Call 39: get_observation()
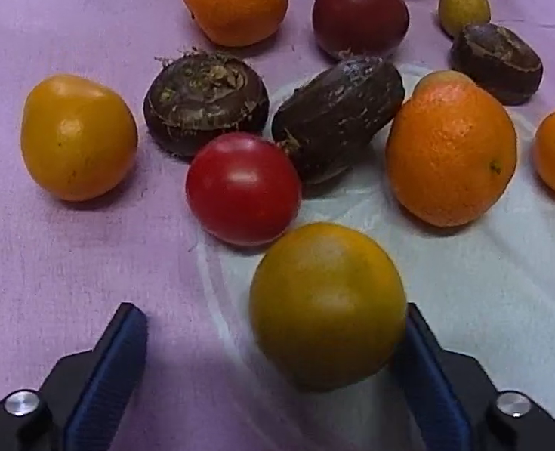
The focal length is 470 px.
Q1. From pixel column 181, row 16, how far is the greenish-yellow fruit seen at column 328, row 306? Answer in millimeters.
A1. 155

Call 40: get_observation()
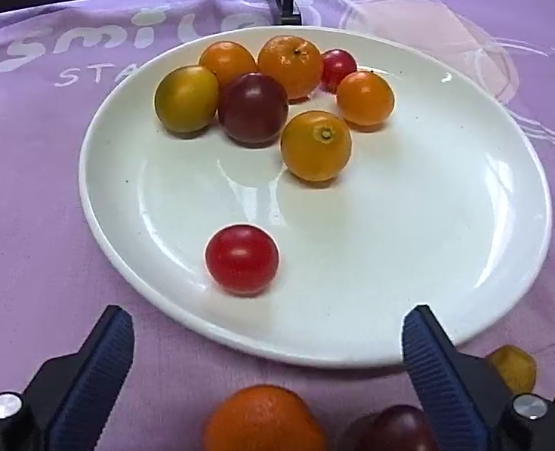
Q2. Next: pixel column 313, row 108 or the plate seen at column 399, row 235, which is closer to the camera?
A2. plate seen at column 399, row 235

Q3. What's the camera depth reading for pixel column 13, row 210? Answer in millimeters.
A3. 231

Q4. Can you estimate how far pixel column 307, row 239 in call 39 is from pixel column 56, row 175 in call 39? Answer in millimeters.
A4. 74

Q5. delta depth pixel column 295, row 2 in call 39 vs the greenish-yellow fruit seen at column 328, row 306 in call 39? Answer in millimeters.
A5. 104

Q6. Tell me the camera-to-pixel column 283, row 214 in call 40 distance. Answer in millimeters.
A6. 241

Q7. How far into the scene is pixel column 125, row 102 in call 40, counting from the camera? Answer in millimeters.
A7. 257

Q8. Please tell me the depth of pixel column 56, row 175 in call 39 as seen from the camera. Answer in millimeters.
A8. 122

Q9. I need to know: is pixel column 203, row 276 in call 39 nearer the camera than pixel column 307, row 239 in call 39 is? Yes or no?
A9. no

